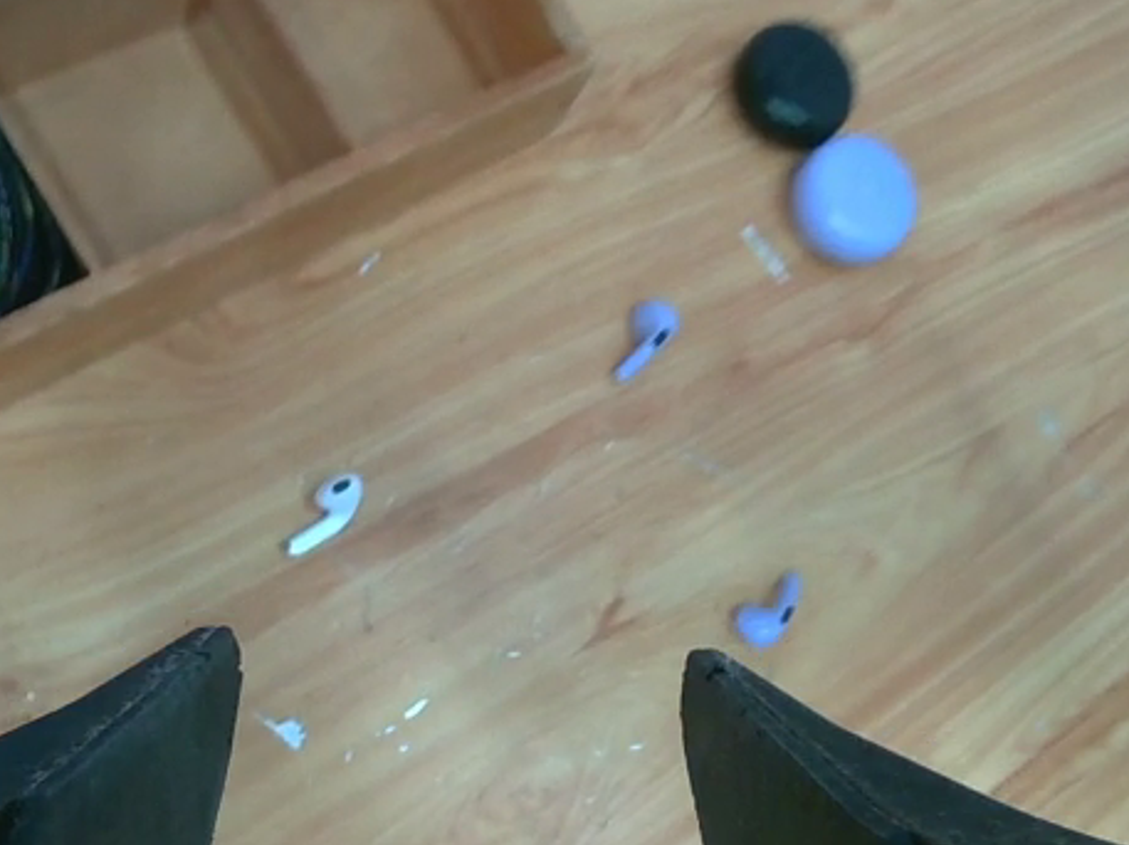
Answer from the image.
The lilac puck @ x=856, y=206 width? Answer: Maybe 4.8 cm.
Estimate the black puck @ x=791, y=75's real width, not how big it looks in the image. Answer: Around 4.7 cm across.
